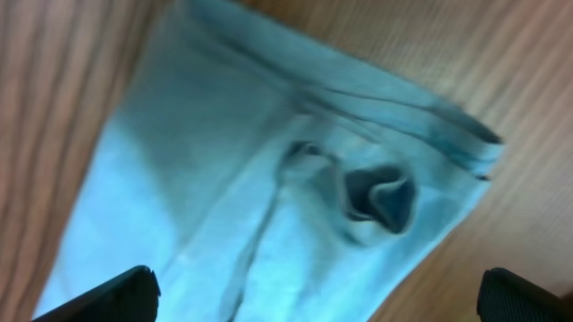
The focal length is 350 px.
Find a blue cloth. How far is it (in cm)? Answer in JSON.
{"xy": [289, 169], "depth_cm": 15.4}
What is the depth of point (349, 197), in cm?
16.2
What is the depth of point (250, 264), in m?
0.178
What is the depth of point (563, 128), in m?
0.173
